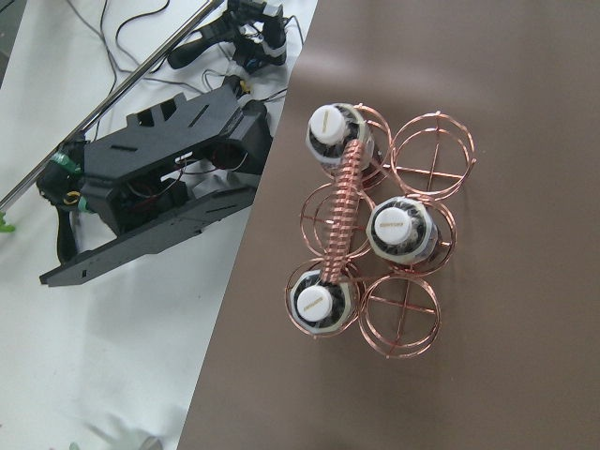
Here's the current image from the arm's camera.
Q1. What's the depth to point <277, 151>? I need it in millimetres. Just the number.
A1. 642

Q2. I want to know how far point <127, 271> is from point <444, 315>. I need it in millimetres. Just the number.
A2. 579

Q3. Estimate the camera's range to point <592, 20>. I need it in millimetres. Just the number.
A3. 525

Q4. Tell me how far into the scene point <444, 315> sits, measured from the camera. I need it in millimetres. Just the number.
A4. 564

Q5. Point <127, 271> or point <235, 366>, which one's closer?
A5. point <235, 366>

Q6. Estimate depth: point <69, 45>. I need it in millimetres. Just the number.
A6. 892

